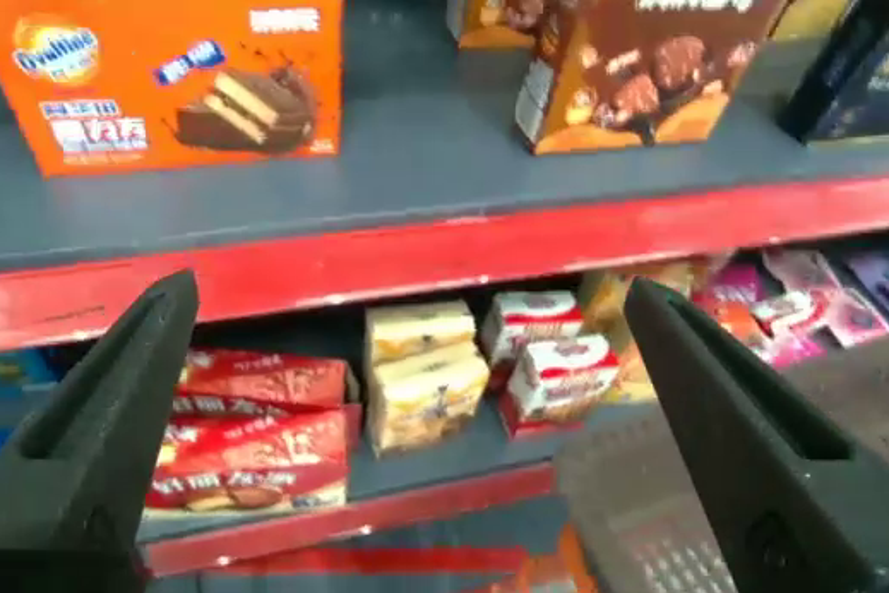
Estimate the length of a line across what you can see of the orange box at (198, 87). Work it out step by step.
True size: about 17.5 cm
Opposite edges: (2, 87), (340, 87)
Apparent size = 340 - 2 = 338 px
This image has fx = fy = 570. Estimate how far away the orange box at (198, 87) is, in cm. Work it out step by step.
Distance from the camera = focal length * true size / apparent size = 570 * 17.5 / 338 = 29.5 cm
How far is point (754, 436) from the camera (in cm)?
8.1
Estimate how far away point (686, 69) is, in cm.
35.1
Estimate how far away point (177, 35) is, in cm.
28.3
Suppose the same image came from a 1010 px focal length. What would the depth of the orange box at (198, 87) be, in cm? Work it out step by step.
Distance from the camera = focal length * true size / apparent size = 1010 * 17.5 / 338 = 52.3 cm
